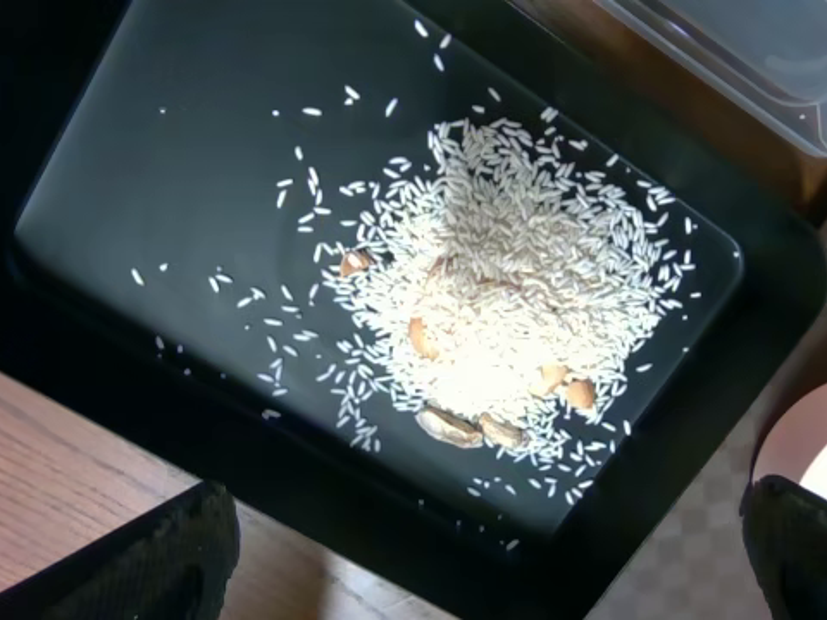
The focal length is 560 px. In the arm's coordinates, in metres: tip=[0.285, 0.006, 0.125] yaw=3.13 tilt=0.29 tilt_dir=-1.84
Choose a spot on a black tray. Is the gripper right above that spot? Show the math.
Black tray: at (24, 62)
Going straight down, the gripper lands at: (459, 339)
Error right in the picture ≈ -0.140 m
Error up in the picture ≈ 0.096 m
Picture right, in the arm's axes = (cos(yaw), sin(yaw)) = (cos(3.13), sin(3.13)) = (-1.000, 0.012)
Picture up, in the arm's axes = (-sin(yaw), cos(yaw)) = (-0.012, -1.000)
Move = error right · picture right + error up · picture up = -0.140 · (-1.000, 0.012) + 0.096 · (-0.012, -1.000) = (0.139, -0.098) m
Goal = tip + move = (0.285, 0.006) + (0.139, -0.098) = (0.424, -0.092) m
Length of the move = √(0.139² + (-0.098)²) = 0.170 m
Lined up (within 0.02 m)? 0.170 ≥ 0.02, so no
